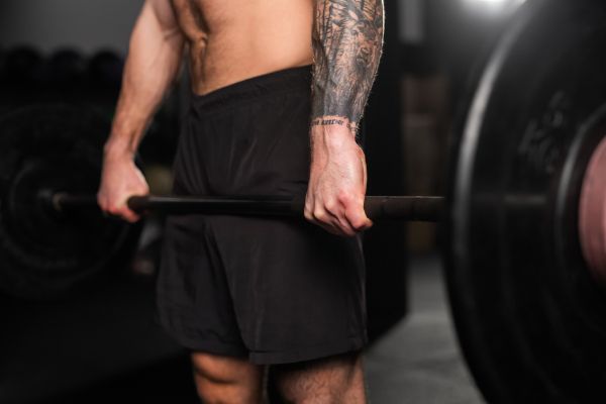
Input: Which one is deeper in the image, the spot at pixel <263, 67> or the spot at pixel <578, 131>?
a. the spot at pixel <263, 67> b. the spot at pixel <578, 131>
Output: a. the spot at pixel <263, 67>
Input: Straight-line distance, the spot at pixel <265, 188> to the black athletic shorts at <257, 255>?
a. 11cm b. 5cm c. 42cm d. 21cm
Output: a. 11cm
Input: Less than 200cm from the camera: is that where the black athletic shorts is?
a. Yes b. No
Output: a. Yes
